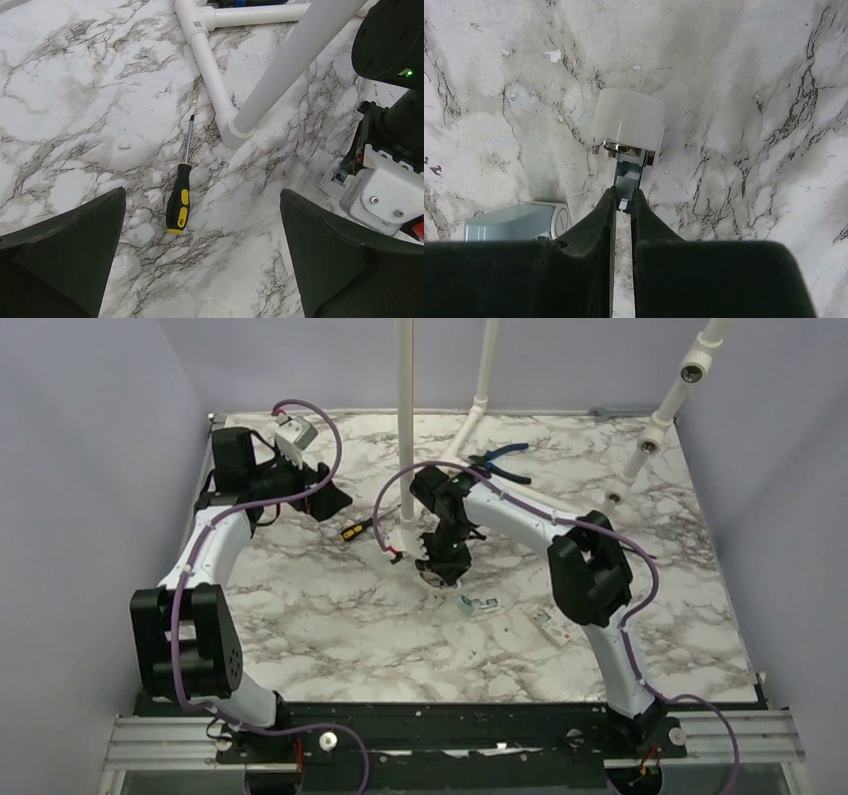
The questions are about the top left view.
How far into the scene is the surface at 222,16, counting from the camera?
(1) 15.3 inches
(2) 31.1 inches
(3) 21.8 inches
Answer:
1
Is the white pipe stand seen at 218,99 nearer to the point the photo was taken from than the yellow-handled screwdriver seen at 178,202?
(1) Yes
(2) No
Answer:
2
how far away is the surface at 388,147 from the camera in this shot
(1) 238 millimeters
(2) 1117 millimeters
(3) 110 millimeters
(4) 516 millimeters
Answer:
1
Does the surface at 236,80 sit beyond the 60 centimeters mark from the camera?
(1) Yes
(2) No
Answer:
2
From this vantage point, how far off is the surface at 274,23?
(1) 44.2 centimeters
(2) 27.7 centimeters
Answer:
1
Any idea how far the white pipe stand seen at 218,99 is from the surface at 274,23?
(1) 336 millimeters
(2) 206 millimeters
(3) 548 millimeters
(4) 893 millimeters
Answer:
2
